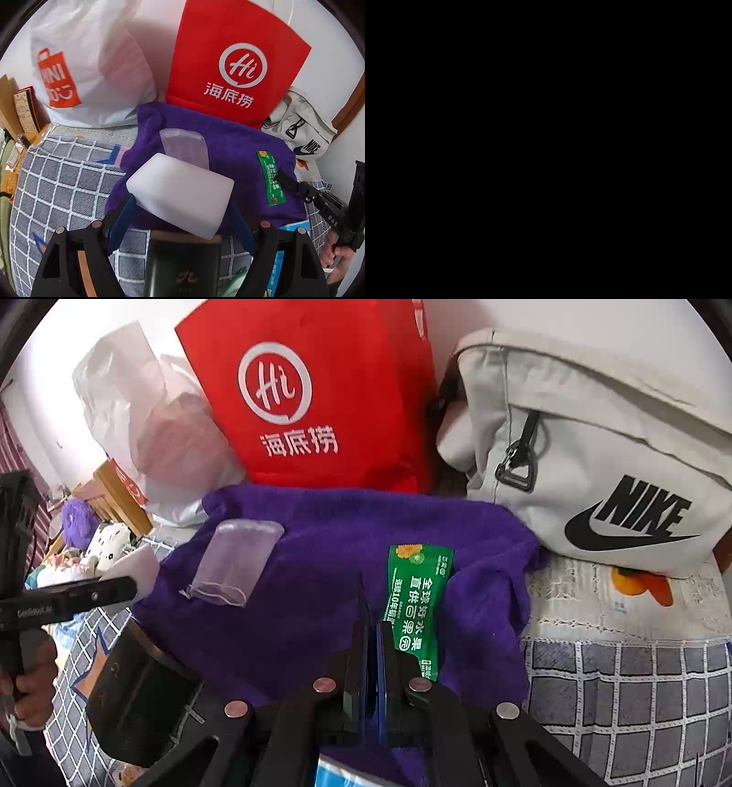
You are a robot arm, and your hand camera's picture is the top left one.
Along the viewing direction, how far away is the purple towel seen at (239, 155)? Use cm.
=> 27.3 cm or so.
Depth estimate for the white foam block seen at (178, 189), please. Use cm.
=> Somewhere near 10.6 cm.
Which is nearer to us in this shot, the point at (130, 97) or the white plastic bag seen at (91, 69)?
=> The white plastic bag seen at (91, 69) is in front.
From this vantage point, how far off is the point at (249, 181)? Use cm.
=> Maybe 24.6 cm.
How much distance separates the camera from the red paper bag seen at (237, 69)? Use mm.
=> It's 182 mm away.
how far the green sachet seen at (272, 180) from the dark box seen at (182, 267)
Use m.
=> Estimated: 0.251 m.
